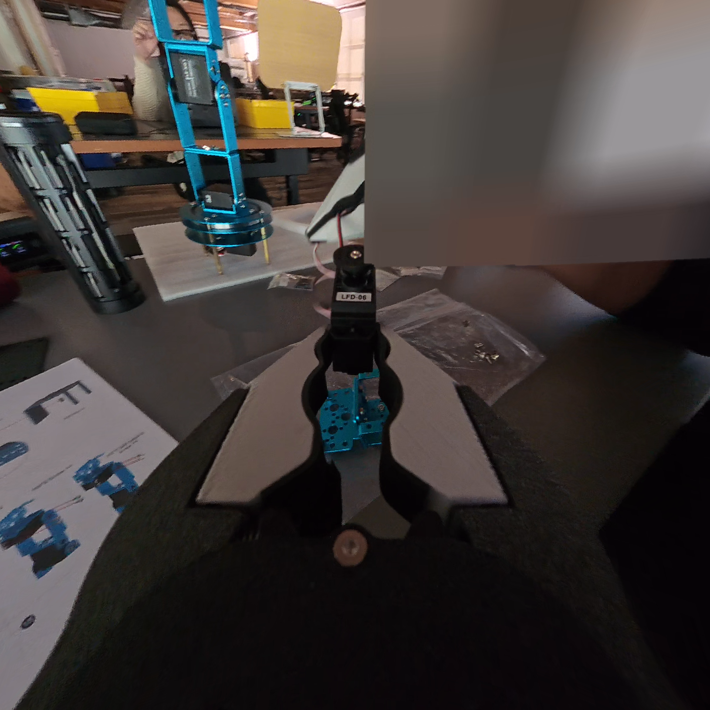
Measured from the camera, the point at (312, 394) is 97 millimeters away.
The distance between the lens and the point at (233, 282) is 407 millimeters.
Between the point at (219, 178) and the point at (627, 536), the lens is nearest to the point at (627, 536).
Of the point at (86, 520) and the point at (385, 301), the camera is closer to the point at (86, 520).
Looking through the camera, the point at (85, 508) is about 186 millimeters away.
The distance from the point at (627, 536) to the point at (85, 508) is 342 millimeters.
distance from the point at (233, 282) to the point at (385, 301) is roughly 209 millimeters
